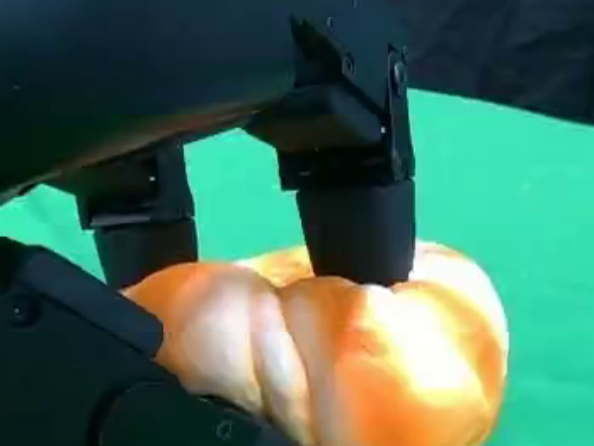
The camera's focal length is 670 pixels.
From the camera, how far is the spot at (531,445)? Give it in millimetres. Return JSON. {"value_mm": 178}
Which is at less depth: the spot at (39,225) or the spot at (9,349)? Return JSON. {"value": "spot at (9,349)"}
Along the viewing direction, how far away is the spot at (51,205)? Give it in millimetres. Return JSON. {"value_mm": 320}
closer one? the spot at (378,397) / the spot at (51,327)
Return JSON. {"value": "spot at (51,327)"}
Given 1000 millimeters, is the spot at (550,2) nearer the camera than that? Return JSON. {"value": true}
